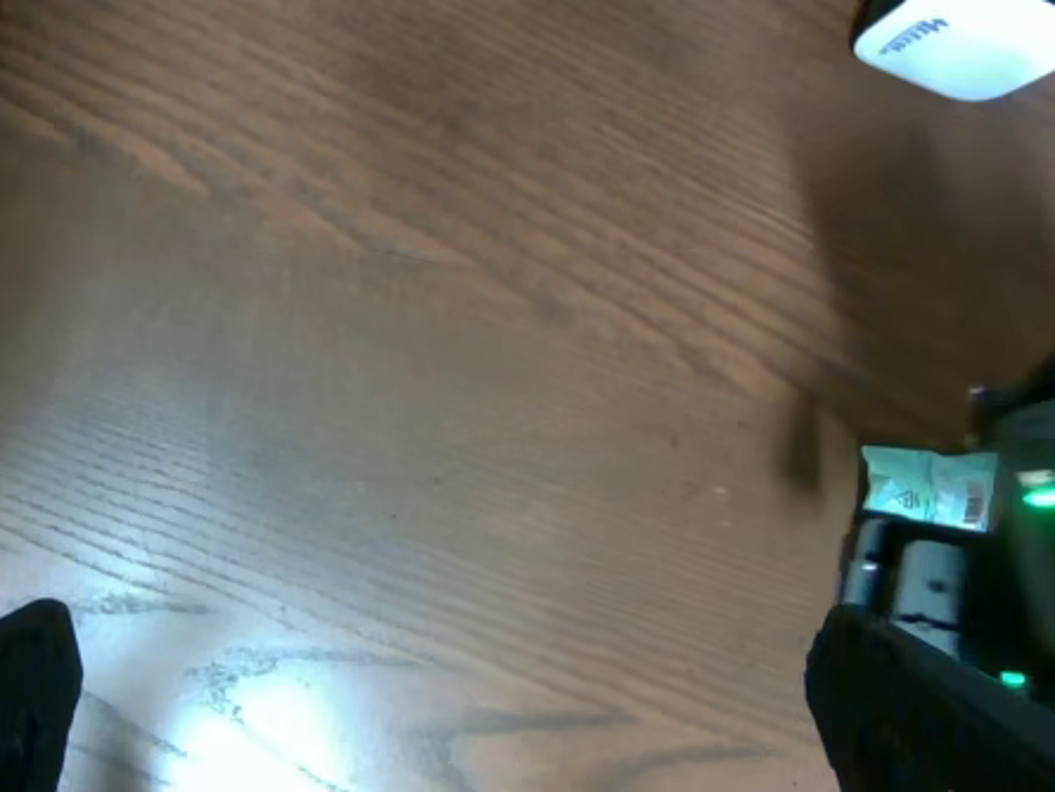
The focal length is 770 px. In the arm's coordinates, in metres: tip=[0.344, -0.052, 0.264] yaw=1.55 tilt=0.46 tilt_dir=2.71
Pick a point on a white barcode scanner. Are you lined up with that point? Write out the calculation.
White barcode scanner: at (985, 13)
Spot straight below the gripper: (321, 421)
Offset right in the picture ≈ 0.297 m
Offset up in the picture ≈ 0.193 m
Picture right, in the arm's axes = (cos(yaw), sin(yaw)) = (cos(1.55), sin(1.55)) = (0.021, 1.000)
Picture up, in the arm's axes = (-sin(yaw), cos(yaw)) = (-1.000, 0.021)
Move = offset right × picture right + offset up × picture up = 0.297 × (0.021, 1.000) + 0.193 × (-1.000, 0.021) = (-0.187, 0.301) m
Goal = tip + move = (0.344, -0.052) + (-0.187, 0.301) = (0.157, 0.249) m
Length of the move = √((-0.187)² + 0.301²) = 0.354 m
Lined up (within 0.02 m)? 0.354 ≥ 0.02, so no
